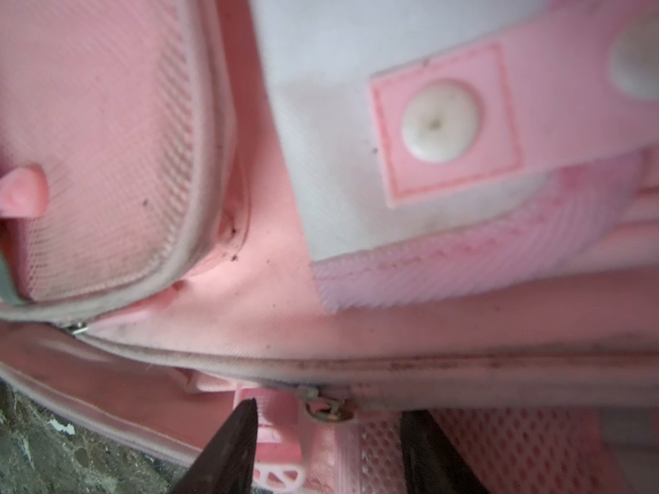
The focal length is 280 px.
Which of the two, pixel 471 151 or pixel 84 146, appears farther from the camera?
pixel 84 146

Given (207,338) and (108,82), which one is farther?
(207,338)

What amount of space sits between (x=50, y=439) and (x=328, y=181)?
0.327 m

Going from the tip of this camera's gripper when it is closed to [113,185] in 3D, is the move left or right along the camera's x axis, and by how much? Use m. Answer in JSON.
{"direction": "left", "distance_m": 0.056}

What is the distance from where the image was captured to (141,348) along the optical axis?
111 mm

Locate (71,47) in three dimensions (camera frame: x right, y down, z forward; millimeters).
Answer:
(-68, -49, 74)

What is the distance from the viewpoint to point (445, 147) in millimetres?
54

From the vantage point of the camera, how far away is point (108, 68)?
2.71 inches

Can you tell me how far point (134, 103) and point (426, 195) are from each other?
7.1cm

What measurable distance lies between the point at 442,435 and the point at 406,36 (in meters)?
0.085

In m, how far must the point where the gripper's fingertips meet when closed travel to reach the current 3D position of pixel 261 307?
0.040

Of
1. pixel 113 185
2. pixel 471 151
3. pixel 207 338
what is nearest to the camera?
pixel 471 151

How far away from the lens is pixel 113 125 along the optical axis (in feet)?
0.235

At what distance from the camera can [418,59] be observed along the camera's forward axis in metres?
0.052

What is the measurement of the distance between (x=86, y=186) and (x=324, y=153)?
71 millimetres

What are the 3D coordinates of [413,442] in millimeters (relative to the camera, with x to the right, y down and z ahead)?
(22, 48, 72)

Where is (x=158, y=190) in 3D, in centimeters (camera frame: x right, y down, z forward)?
(-4.1, -1.3, 6.7)

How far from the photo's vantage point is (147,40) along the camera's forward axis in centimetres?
6.1

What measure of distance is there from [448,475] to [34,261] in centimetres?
14.1

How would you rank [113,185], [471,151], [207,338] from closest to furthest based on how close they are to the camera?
[471,151], [113,185], [207,338]

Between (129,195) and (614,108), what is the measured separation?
0.104 metres

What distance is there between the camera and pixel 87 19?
7.0cm

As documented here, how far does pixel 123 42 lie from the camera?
65mm

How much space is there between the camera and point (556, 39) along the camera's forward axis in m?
0.047

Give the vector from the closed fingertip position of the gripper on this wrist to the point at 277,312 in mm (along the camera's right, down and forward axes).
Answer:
(-15, -32, 1)

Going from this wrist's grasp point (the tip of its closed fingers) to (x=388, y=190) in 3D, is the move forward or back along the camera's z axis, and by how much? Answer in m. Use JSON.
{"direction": "back", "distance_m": 0.032}
